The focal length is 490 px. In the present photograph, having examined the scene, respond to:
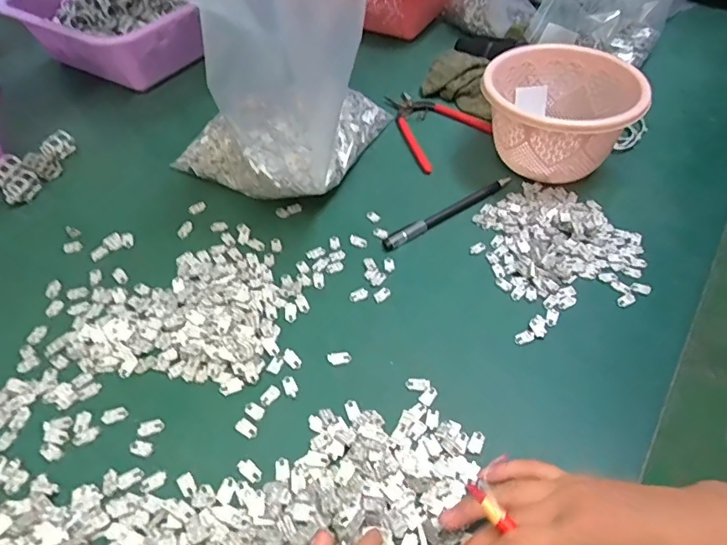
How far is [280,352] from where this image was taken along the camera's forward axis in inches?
14.60

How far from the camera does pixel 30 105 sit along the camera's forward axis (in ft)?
2.370

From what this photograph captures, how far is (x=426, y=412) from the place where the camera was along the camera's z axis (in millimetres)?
330

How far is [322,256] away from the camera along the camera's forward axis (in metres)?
0.434

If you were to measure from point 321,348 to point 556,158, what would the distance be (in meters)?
0.274

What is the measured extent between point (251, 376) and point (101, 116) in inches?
17.05

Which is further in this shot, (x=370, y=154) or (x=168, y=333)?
(x=370, y=154)

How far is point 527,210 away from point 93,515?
0.402m

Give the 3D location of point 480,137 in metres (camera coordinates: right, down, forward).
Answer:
(0.134, -0.154, 0.545)

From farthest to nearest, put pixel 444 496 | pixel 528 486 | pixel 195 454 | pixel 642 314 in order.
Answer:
pixel 642 314, pixel 195 454, pixel 444 496, pixel 528 486

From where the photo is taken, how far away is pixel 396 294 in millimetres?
403

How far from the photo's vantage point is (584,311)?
376mm

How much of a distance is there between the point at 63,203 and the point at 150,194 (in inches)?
3.29

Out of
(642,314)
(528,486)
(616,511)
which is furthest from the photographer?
(642,314)

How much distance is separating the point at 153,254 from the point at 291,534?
0.279 m

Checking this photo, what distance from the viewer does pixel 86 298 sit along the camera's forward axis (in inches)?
16.51

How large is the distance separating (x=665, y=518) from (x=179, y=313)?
347 mm

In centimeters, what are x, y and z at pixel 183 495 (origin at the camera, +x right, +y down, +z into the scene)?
(-10.9, 13.6, 30.8)

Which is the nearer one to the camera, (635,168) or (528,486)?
(528,486)

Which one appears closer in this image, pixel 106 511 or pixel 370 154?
pixel 106 511

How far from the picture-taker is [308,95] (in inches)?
15.74

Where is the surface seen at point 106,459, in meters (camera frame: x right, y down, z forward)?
(-0.164, 0.120, 0.328)

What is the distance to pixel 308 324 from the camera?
0.388m
